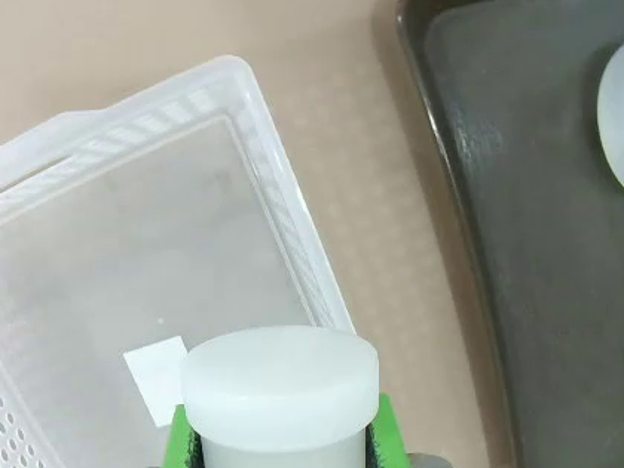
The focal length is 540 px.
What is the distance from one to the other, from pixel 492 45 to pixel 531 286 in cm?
14.6

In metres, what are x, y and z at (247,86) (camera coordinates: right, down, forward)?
(-0.025, -0.059, 0.208)

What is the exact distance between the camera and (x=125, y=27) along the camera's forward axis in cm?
27.0

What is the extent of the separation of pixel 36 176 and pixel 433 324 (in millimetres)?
240

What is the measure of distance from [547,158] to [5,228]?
12.69 inches

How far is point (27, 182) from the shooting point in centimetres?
25.9

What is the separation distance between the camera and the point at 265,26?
0.278 metres

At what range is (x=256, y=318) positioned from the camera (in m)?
0.301

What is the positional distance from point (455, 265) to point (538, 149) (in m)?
0.087

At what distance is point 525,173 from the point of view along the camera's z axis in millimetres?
304

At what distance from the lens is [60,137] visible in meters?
0.206

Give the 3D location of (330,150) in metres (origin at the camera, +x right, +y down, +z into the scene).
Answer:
(0.010, -0.045, 0.292)

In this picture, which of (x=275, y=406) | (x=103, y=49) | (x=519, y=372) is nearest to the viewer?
(x=275, y=406)

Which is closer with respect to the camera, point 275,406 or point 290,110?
point 275,406

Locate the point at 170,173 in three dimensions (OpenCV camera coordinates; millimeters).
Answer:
(-76, -34, 283)

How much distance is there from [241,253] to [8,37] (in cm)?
18.7

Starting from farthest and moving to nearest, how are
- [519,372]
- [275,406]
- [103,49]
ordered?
[519,372] → [103,49] → [275,406]

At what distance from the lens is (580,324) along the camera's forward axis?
12.79 inches

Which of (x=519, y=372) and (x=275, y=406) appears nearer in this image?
(x=275, y=406)

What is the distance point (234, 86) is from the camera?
208mm

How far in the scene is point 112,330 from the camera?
29.3 cm

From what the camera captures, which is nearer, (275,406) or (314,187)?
(275,406)

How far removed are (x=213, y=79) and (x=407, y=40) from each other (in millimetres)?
123
